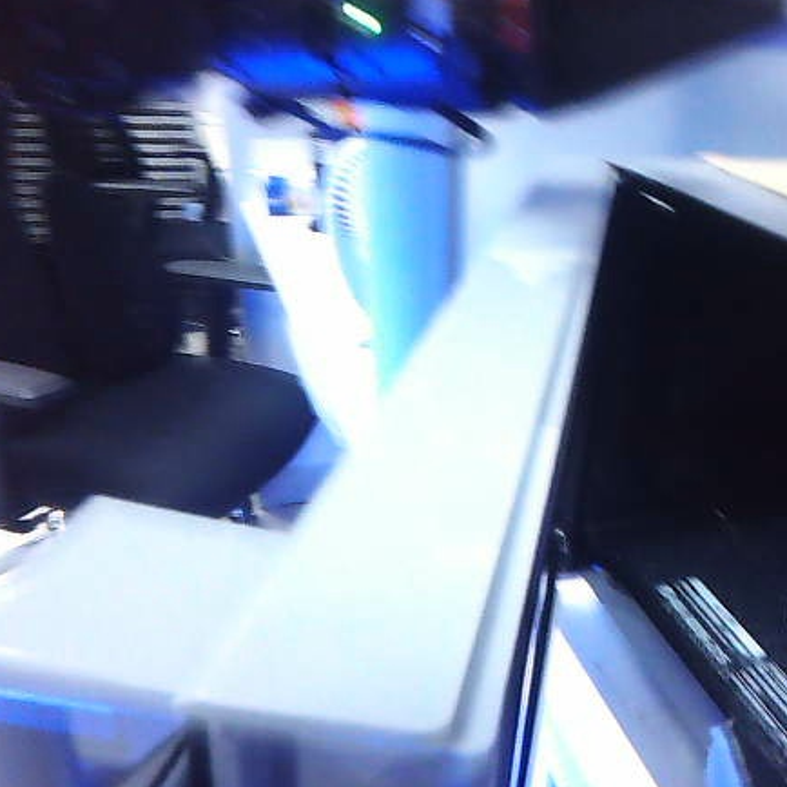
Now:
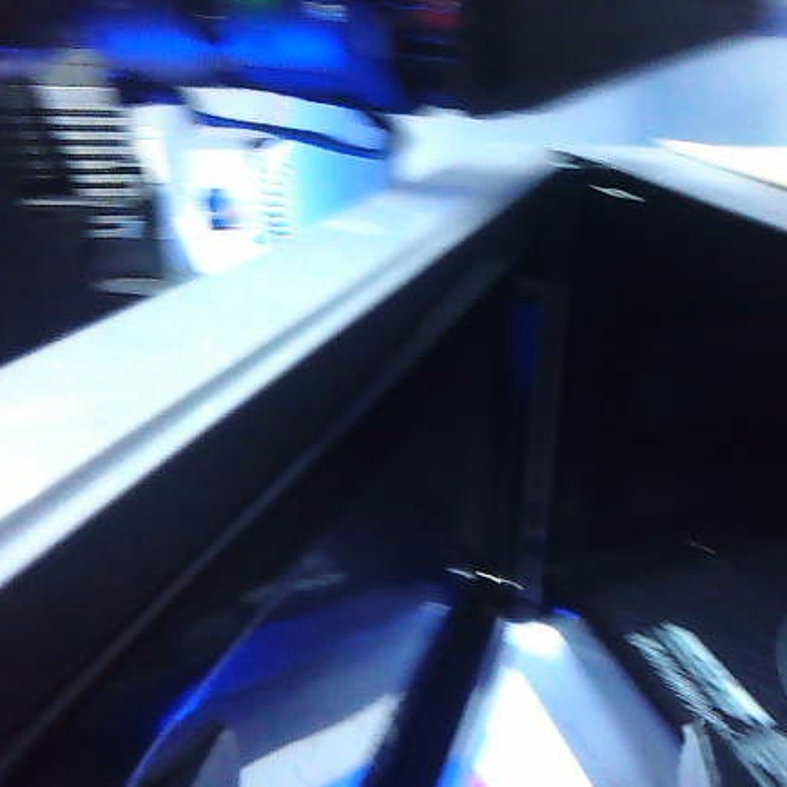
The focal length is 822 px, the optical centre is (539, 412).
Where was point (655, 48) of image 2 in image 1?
moved
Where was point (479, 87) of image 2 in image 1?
moved
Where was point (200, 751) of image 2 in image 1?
on the gripper
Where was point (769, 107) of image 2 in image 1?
out of view
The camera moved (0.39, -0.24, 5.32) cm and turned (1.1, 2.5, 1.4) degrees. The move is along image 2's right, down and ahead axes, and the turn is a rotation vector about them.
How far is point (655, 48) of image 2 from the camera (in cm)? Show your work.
Match in image 1: it moved, so can't triangulate
Estimated depth ≈ 21.4 cm
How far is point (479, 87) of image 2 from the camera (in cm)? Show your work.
Match in image 1: it moved, so can't triangulate
Estimated depth ≈ 21.6 cm
